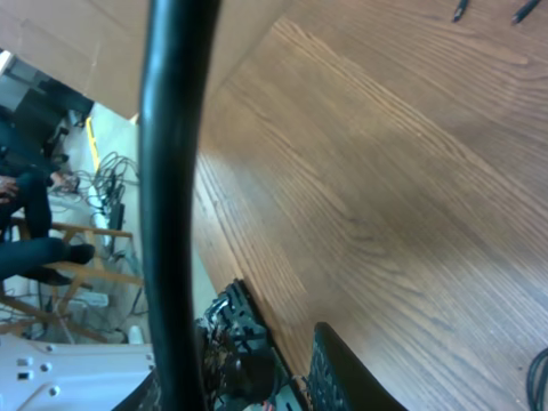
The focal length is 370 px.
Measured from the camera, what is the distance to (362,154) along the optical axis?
0.545 metres

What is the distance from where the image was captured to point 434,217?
456 millimetres

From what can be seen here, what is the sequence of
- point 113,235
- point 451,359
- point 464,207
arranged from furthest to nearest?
point 113,235 → point 464,207 → point 451,359

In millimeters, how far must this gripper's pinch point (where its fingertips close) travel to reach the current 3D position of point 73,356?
271

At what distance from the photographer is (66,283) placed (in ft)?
6.528

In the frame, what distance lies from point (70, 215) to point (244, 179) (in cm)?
264.1

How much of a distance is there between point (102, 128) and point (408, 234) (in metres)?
3.375

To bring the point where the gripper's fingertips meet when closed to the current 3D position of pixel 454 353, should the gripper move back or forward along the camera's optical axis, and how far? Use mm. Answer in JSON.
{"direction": "forward", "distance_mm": 305}

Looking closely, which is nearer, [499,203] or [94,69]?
[499,203]

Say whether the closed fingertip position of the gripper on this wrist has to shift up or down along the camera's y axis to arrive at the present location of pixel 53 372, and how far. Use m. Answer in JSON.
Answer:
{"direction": "down", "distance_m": 0.092}

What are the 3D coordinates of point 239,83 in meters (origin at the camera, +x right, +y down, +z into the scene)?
(-0.074, -0.256, 0.777)

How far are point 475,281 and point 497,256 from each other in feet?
0.117

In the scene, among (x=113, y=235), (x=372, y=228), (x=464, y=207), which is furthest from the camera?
(x=113, y=235)

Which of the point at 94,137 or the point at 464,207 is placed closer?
the point at 464,207

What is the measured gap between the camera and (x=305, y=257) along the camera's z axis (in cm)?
55.0

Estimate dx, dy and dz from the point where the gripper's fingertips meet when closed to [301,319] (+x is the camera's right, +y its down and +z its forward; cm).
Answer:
(4.1, 12.5, 42.6)

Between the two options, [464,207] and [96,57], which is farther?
[96,57]

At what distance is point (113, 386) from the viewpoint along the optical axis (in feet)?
0.995

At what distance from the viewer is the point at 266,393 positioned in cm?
47.8

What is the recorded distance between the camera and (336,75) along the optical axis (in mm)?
620

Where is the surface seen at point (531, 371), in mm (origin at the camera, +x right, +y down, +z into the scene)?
(246, 159, 355)

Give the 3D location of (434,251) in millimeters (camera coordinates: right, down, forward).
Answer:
(191, 55, 444)

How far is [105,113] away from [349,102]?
326.7 cm

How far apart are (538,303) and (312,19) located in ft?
1.933

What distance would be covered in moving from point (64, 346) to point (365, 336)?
0.332 m

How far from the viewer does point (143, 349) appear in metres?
0.348

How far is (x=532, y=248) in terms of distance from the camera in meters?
0.387
